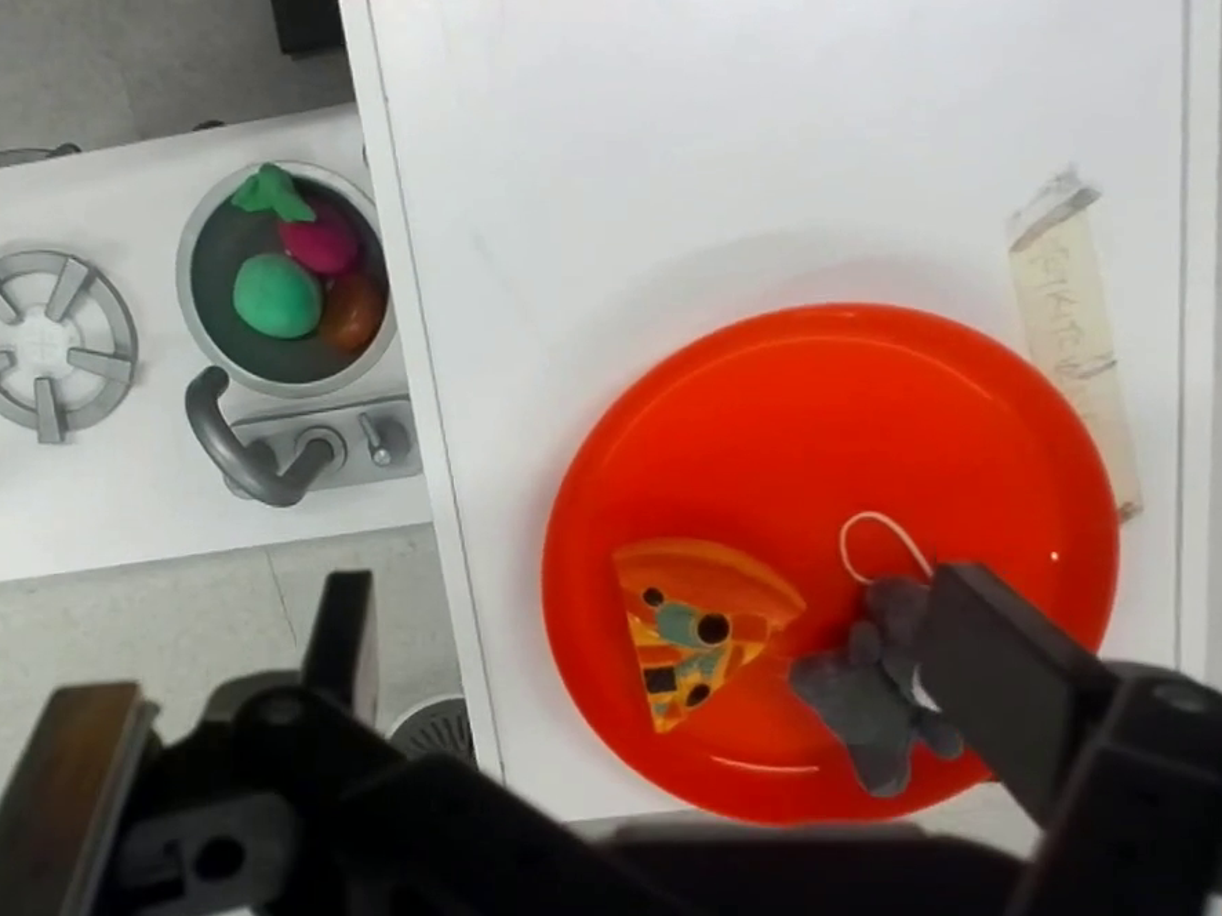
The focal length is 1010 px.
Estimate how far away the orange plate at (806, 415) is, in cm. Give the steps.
Real span ≈ 18.3 cm
Edge pixels: (643, 776), (1004, 347)
Apparent span = √((1004 − 643)² + (776 − 347)²) = 561 px
Depth = focal length × real span ÷ apparent span = 1010 × 18.3 ÷ 561 = 32.9 cm
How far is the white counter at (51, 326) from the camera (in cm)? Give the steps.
Real span ≈ 30.7 cm
Edge pixels: (27, 163), (88, 568)
Apparent span = √((88 − 27)² + (568 − 163)²) = 410 px
Depth = focal length × real span ÷ apparent span = 1010 × 30.7 ÷ 410 = 75.6 cm
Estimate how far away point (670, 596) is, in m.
0.340
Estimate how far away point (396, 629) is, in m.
1.314
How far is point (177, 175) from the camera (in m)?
0.719
